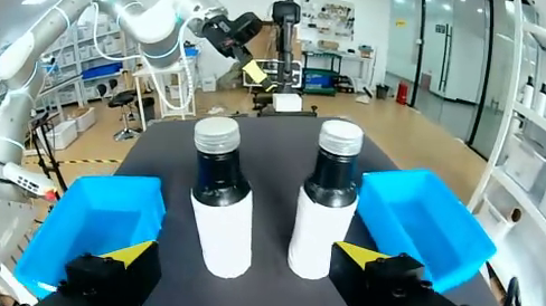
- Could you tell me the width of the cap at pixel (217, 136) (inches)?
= 1.5
